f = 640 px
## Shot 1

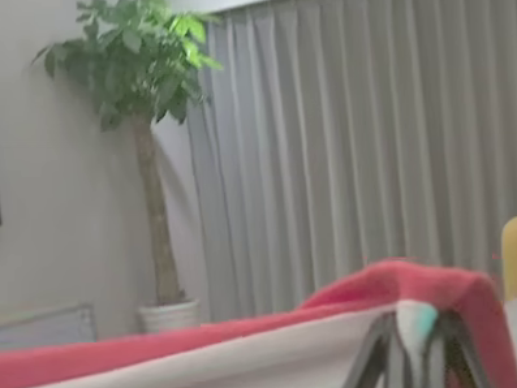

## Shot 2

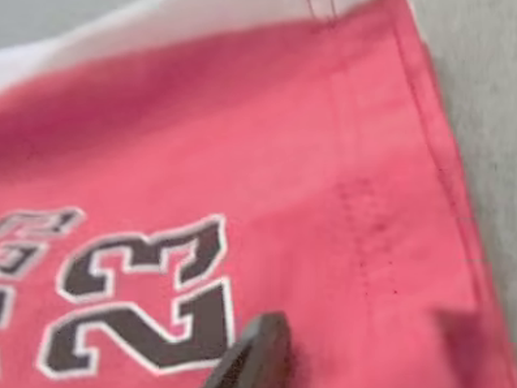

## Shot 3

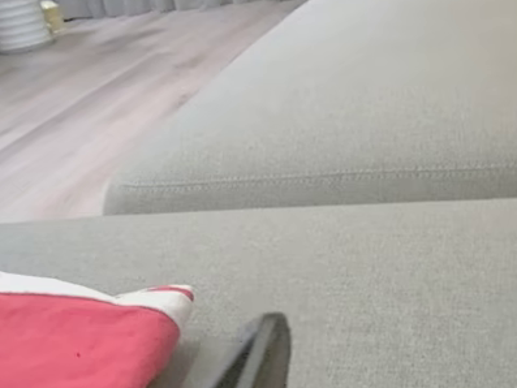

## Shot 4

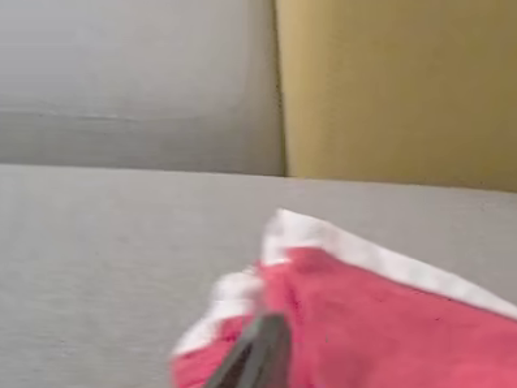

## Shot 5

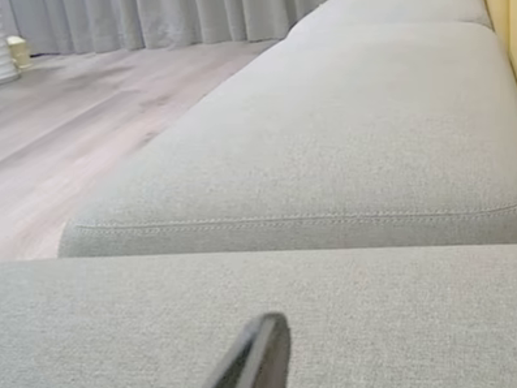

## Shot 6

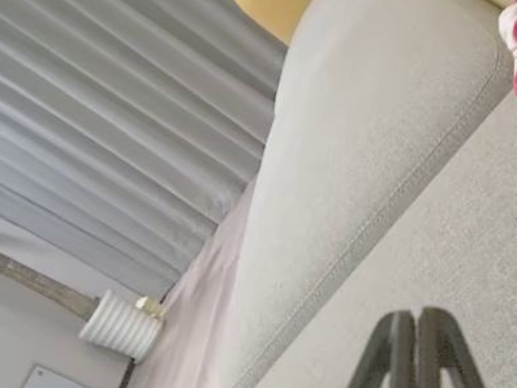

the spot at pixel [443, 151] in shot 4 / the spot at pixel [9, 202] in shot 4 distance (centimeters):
31
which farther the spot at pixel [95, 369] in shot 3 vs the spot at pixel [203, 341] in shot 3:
spot at pixel [203, 341] in shot 3
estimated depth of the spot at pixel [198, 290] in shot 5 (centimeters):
47
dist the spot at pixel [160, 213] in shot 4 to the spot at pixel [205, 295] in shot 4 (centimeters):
8
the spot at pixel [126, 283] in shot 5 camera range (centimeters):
50
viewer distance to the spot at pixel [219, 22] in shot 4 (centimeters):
73
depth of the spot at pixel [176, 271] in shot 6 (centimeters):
451
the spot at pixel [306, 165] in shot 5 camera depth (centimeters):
74
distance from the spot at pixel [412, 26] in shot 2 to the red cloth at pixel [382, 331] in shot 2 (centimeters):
9
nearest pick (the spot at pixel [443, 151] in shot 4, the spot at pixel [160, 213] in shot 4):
spot at pixel [160, 213] in shot 4
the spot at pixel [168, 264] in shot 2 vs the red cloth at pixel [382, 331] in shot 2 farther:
spot at pixel [168, 264] in shot 2
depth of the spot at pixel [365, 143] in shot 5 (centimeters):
76
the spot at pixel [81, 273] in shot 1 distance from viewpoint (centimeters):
345
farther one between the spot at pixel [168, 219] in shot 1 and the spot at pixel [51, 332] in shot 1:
spot at pixel [168, 219] in shot 1
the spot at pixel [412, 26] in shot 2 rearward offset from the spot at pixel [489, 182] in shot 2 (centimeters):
3
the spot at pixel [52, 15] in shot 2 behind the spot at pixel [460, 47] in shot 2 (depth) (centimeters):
10
